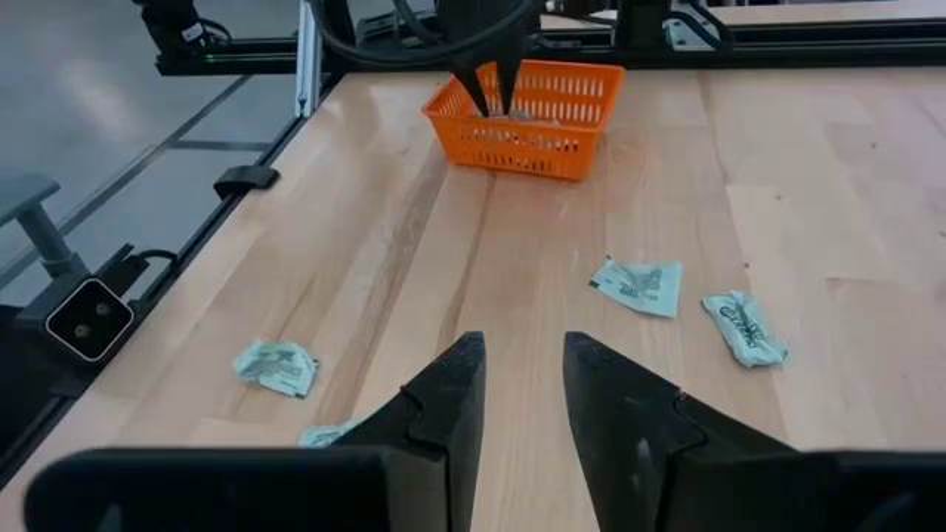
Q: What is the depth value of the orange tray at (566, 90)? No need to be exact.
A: Its depth is about 45 cm.
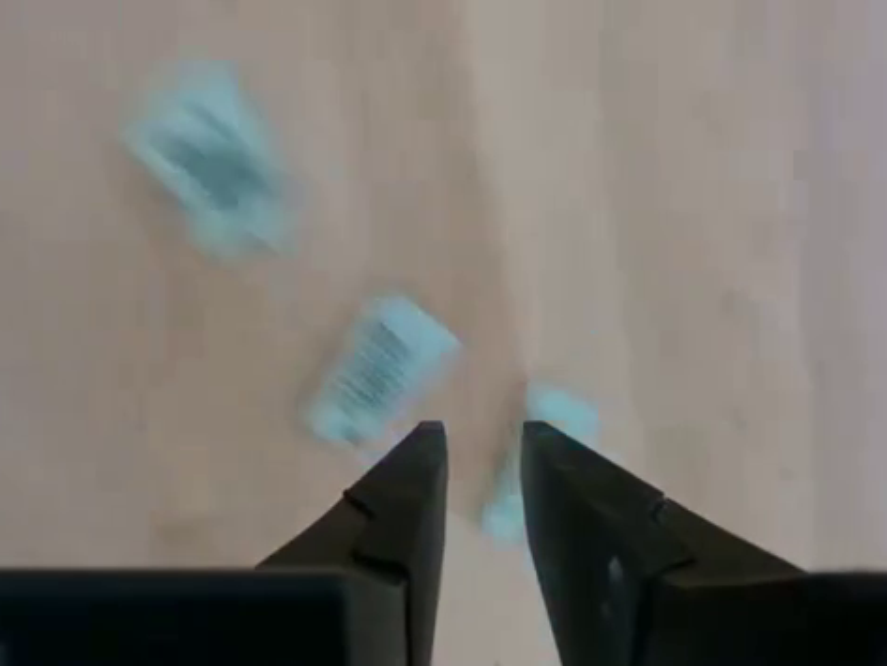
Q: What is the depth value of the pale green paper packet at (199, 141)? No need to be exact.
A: Its depth is about 18 cm.
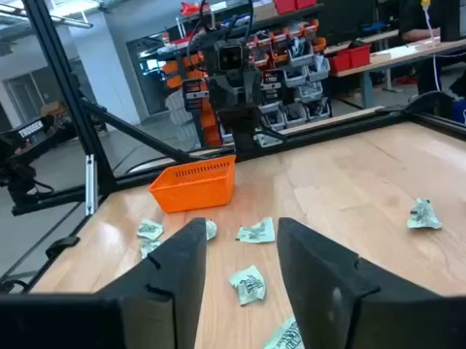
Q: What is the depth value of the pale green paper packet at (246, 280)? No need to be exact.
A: Its depth is about 35 cm.
